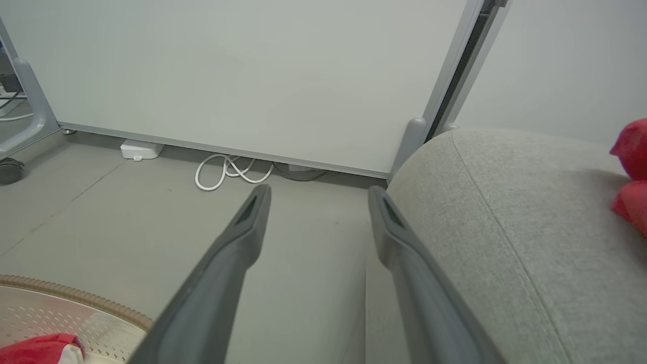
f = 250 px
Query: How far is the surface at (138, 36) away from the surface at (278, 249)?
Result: It's about 0.530 meters.
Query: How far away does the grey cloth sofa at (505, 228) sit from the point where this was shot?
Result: About 0.161 meters from the camera.
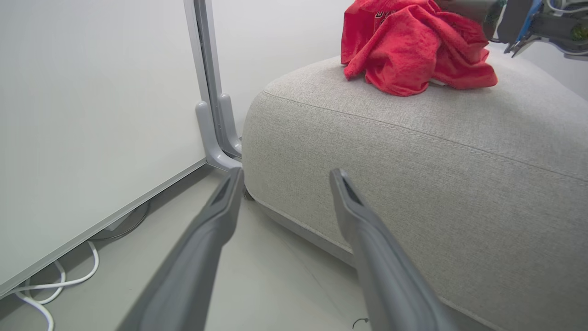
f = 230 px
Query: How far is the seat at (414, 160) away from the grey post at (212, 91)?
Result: It's about 0.534 meters.
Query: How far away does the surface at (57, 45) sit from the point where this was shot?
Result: About 0.317 meters from the camera.
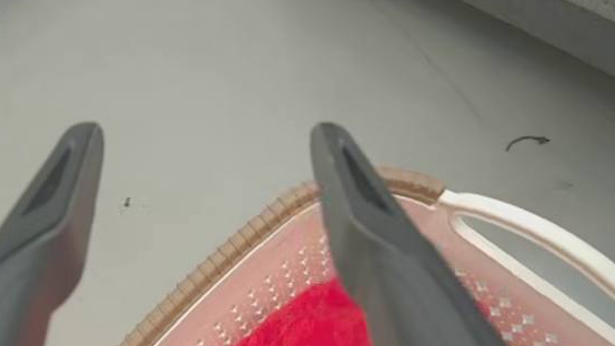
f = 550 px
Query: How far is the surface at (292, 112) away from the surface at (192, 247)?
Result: It's about 0.146 meters.
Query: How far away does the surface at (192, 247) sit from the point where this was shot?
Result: About 0.428 meters from the camera.
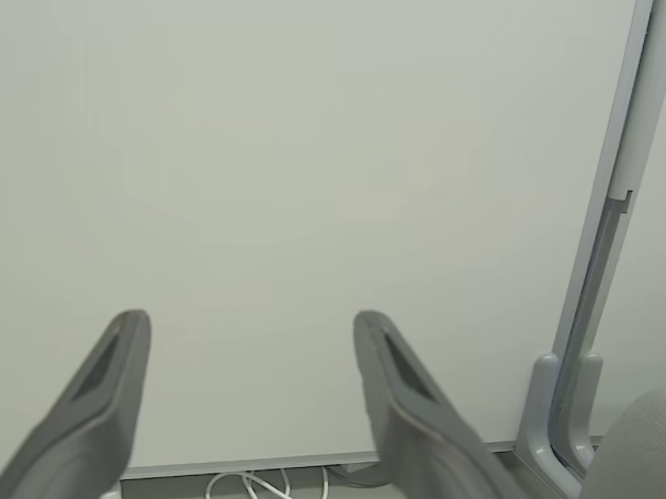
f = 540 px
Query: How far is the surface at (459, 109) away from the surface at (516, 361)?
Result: It's about 0.405 meters.
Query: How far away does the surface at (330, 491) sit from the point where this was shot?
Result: About 0.856 meters from the camera.
